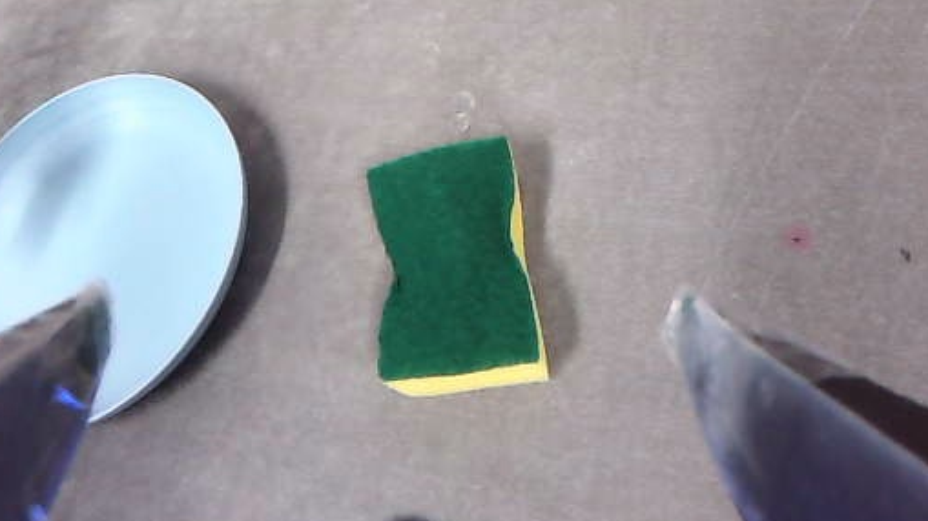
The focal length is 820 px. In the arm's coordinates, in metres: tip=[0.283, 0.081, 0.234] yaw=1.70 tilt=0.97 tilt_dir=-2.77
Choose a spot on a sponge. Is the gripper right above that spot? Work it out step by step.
Sponge: at (462, 323)
Spot straight below the gripper: (582, 516)
Gap right in the image ≈ -0.036 m
Gap up in the image ≈ 0.067 m
Image right, in the arm's axes = (cos(yaw), sin(yaw)) = (cos(1.70), sin(1.70)) = (-0.129, 0.992)
Image up, in the arm's axes = (-sin(yaw), cos(yaw)) = (-0.992, -0.129)
Move = gap right · image right + gap up · image up = -0.036 · (-0.129, 0.992) + 0.067 · (-0.992, -0.129) = (-0.062, -0.044) m
New position = tip + move = (0.283, 0.081) + (-0.062, -0.044) = (0.221, 0.037) m
Distance to move = √((-0.062)² + (-0.044)²) = 0.076 m
Lined up (within 0.02 m)? 0.076 ≥ 0.02, so no
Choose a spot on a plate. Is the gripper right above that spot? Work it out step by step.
Plate: at (113, 186)
Spot straight below the gripper: (582, 516)
Gap right in the image ≈ -0.234 m
Gap up in the image ≈ 0.173 m
Image right, in the arm's axes = (cos(yaw), sin(yaw)) = (cos(1.70), sin(1.70)) = (-0.129, 0.992)
Image up, in the arm's axes = (-sin(yaw), cos(yaw)) = (-0.992, -0.129)
Move = gap right · image right + gap up · image up = -0.234 · (-0.129, 0.992) + 0.173 · (-0.992, -0.129) = (-0.141, -0.254) m
New position = tip + move = (0.283, 0.081) + (-0.141, -0.254) = (0.142, -0.173) m
Distance to move = √((-0.141)² + (-0.254)²) = 0.291 m
Lined up (within 0.02 m)? 0.291 ≥ 0.02, so no
